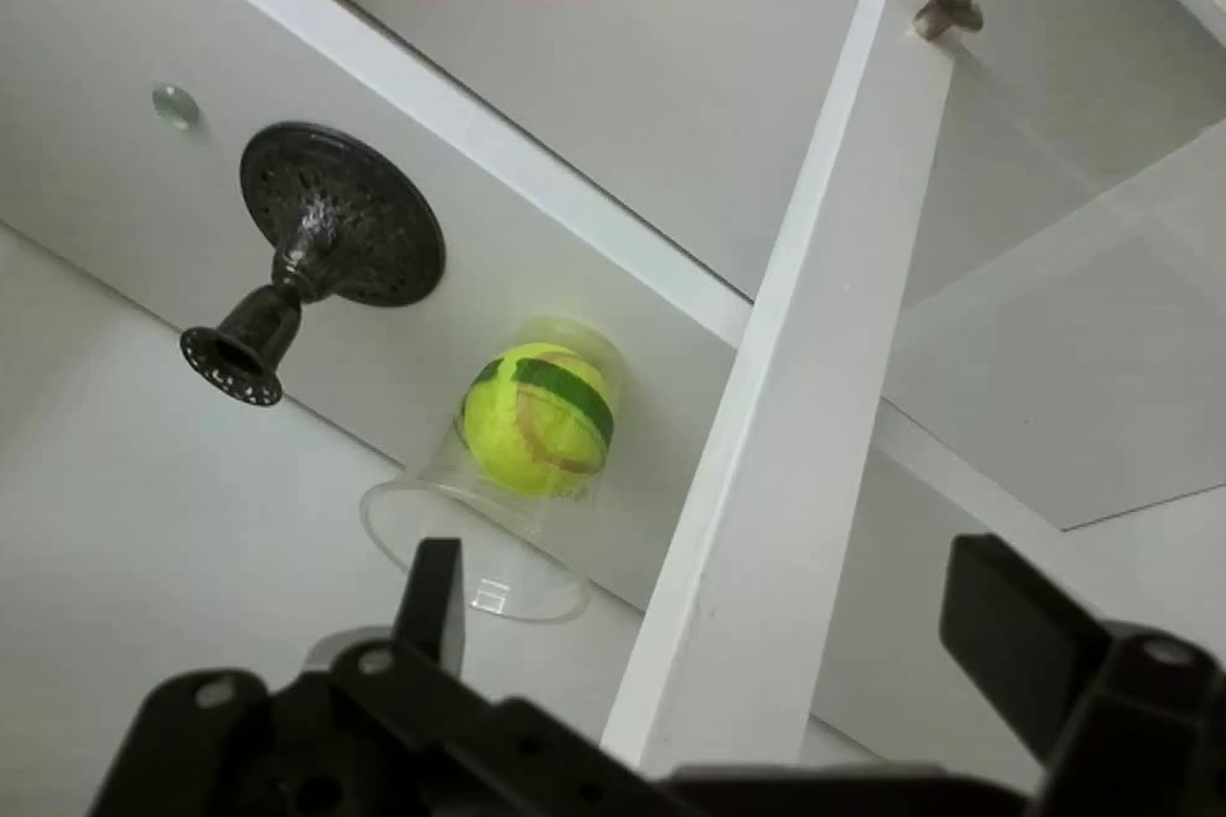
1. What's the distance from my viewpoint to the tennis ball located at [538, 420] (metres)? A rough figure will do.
Looks like 0.34 metres.
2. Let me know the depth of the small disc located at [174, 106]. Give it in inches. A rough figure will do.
It's about 14 inches away.
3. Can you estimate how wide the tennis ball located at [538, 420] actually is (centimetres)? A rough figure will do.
My estimate is 6 centimetres.
